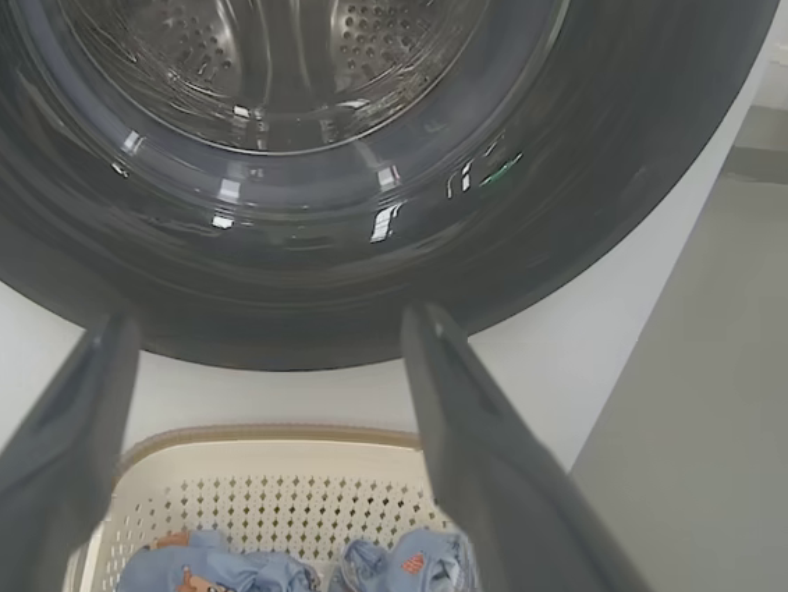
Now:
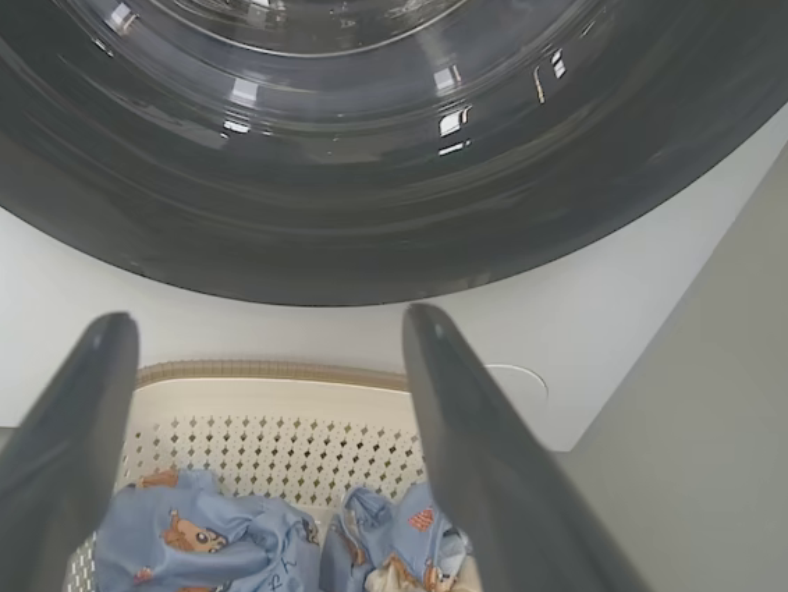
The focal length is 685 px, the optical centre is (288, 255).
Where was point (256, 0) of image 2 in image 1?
[238, 112]
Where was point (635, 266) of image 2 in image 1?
[589, 319]
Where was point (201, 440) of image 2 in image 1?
[208, 502]
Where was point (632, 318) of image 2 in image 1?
[594, 366]
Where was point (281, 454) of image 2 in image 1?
[283, 512]
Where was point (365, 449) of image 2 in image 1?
[360, 502]
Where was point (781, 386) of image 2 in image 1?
[760, 425]
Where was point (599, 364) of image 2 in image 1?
[571, 410]
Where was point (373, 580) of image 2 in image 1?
out of view
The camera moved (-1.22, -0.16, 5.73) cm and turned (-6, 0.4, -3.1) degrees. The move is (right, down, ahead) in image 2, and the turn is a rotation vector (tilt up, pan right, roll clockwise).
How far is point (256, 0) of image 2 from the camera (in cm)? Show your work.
Same point in image 1: (238, 112)
Lens distortion: small
Without the rotation = (238, 112) rotated by (6, -0.4, 3.1) degrees = (242, 32)
Shift in y = 32 - 0 = 32 px
Pixels from centre = 32 - 255 = -223 px
Depth = (focal length * move down - pixels from centre * move ahead) / shift = (685 * (-0.16) - (-223) * 5.73) / 32 = (-109.6 - (-1277.79)) / 32 = 1168.19 / 32 = 36.5 cm
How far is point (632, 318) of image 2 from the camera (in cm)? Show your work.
Same point in image 1: (594, 366)
Lens distortion: small
Without the rotation = (594, 366) rotated by (6, -0.4, 3.1) degrees = (580, 309)
Shift in x = 580 - 632 = -52 px
Pixels from centre = 580 - 288 = 292 px
Depth = (focal length * move right - pixels from centre * move ahead) / shift = (685 * (-1.22) - 292 * 5.73) / (-52) = (-835.7 - 1673.16) / (-52) = -2508.86 / (-52) = 48.2 cm
